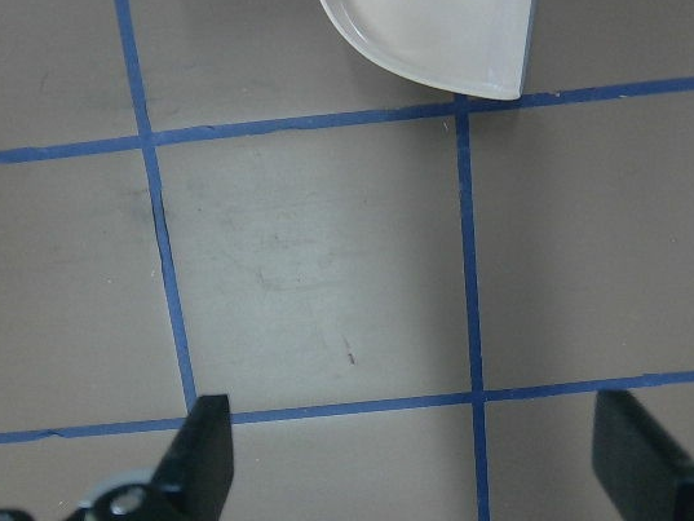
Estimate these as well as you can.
From where this photo was taken, how far away is the spot at (x=556, y=397) in centimeters? Number only.
50.3

What's the distance to the spot at (x=451, y=341) from the camera position in centimeters? Number only.
49.4

Find the depth of the spot at (x=43, y=462). [centimeters] Number only.
53.3

What's the distance between the spot at (x=84, y=171) and the spot at (x=556, y=397) in centimeters? Number only.
42.0

need distance the spot at (x=43, y=462) to the spot at (x=215, y=247)
[centimeters] Number only.
24.8

